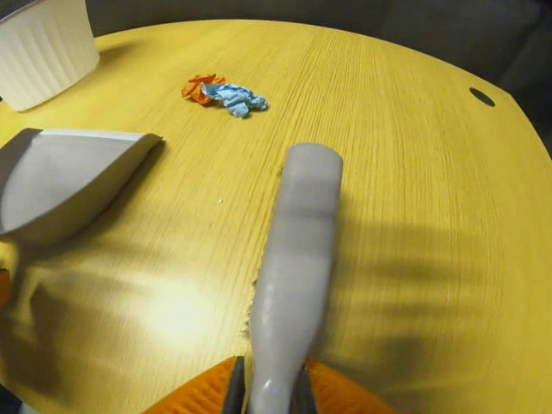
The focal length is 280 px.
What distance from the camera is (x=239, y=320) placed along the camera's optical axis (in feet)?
0.48

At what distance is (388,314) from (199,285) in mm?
118

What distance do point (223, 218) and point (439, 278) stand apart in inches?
6.08

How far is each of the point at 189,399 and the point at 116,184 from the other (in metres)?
0.17

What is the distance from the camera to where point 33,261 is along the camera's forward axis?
157mm

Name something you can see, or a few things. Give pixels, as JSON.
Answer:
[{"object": "grey broom", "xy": [299, 226]}, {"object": "dustpan", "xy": [51, 183]}, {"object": "white ribbed bin", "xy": [33, 46]}]

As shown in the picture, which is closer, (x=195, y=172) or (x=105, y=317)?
(x=105, y=317)

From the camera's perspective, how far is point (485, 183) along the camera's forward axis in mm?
226

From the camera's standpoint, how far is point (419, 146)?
0.24 meters

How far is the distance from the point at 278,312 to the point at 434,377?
0.419ft

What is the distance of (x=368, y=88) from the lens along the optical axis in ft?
0.94

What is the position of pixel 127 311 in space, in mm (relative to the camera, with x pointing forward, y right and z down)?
(144, -92, 68)

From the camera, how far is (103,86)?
0.28m

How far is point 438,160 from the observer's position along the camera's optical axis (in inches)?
9.09

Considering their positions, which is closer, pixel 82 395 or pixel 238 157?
pixel 82 395

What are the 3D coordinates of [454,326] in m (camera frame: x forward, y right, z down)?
(0.150, 0.126, 0.083)

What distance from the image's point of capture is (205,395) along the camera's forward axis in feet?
0.29

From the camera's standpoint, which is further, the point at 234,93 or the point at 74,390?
the point at 234,93
